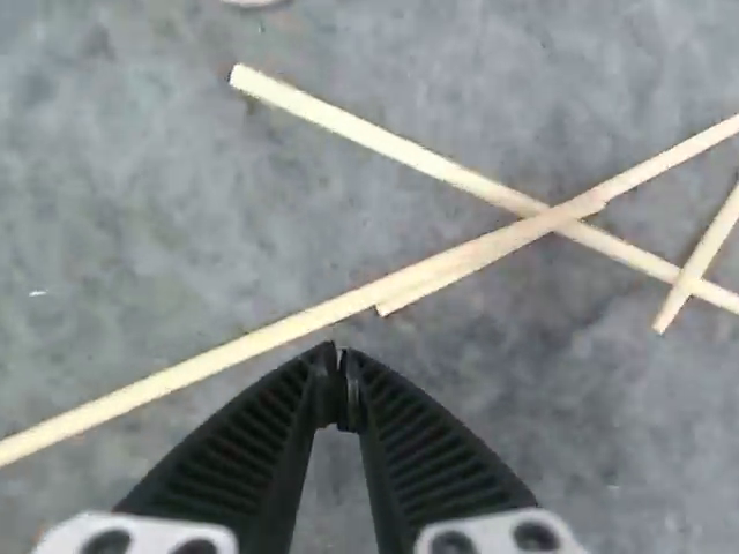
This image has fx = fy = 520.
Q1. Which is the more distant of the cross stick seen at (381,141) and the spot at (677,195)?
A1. The spot at (677,195) is more distant.

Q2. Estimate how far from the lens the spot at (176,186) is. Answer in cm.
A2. Close to 13.2 centimetres.

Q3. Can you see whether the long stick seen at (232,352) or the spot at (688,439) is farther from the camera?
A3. Farther: the spot at (688,439)

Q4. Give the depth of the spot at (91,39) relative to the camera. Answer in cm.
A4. Approximately 12.5 centimetres.

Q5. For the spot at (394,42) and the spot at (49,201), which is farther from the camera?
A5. The spot at (394,42).

